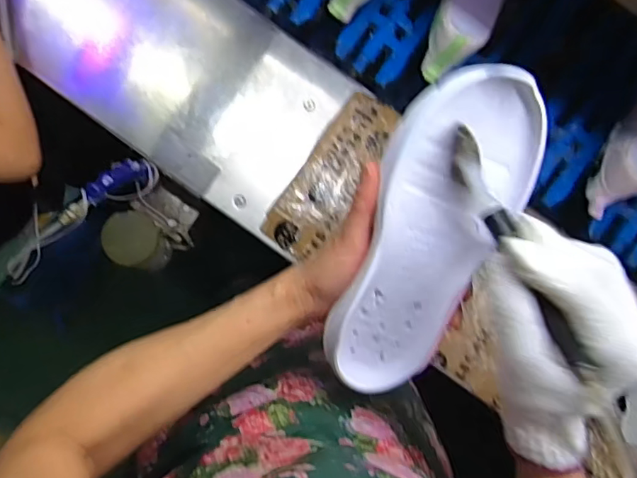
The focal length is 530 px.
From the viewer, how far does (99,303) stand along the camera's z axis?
1.291 m

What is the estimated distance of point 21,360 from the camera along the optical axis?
4.079 feet

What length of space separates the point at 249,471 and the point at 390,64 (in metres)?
0.588

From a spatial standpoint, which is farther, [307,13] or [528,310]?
[307,13]

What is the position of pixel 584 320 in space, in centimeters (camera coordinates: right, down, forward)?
(13.8, 4.3, 28.7)

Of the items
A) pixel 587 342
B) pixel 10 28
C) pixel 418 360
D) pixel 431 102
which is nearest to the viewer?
pixel 587 342

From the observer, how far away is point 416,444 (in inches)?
18.00

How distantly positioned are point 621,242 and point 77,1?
0.778m

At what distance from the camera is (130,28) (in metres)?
0.707

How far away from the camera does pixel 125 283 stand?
4.269 ft

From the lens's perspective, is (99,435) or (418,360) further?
(418,360)

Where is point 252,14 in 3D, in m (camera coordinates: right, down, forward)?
(-0.088, -0.288, 0.703)

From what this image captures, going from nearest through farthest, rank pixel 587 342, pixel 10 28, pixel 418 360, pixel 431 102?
pixel 587 342
pixel 431 102
pixel 418 360
pixel 10 28

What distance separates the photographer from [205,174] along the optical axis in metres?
0.685

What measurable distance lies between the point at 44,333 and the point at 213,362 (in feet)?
3.490

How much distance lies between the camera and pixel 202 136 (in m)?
0.700

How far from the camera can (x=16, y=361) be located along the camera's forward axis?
1242mm

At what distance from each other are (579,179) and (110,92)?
63.6 centimetres

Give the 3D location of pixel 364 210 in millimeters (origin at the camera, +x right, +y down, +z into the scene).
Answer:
(30, -18, 363)

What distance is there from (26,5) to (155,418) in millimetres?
609

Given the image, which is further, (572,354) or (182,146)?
(182,146)

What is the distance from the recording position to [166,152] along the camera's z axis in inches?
27.23

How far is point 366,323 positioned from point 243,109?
40.8 cm
